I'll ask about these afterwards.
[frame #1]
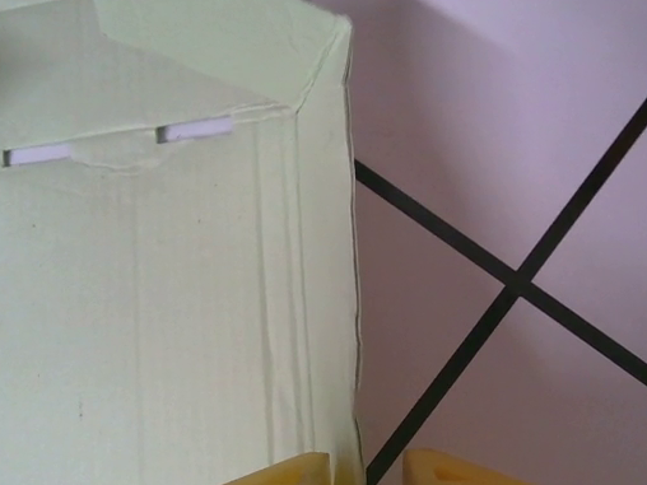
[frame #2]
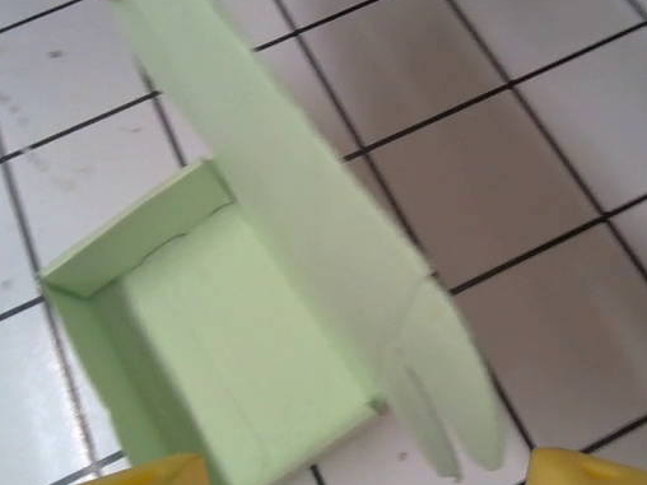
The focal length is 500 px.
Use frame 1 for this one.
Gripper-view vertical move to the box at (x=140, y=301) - Up.
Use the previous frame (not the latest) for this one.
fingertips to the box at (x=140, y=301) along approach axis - 4.4 centimetres.
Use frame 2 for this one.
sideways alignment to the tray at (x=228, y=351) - Left by 6.9 centimetres.
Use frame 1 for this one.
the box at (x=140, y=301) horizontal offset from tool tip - Left by 5.6 centimetres.
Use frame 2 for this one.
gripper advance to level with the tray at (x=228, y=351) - 15.6 centimetres.
